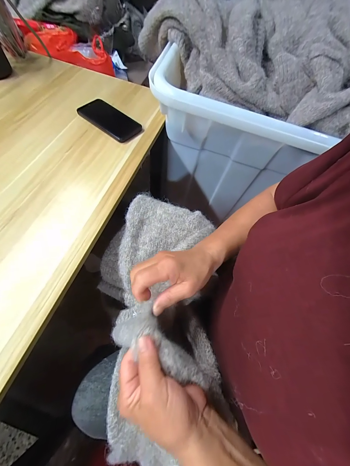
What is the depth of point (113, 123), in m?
0.472
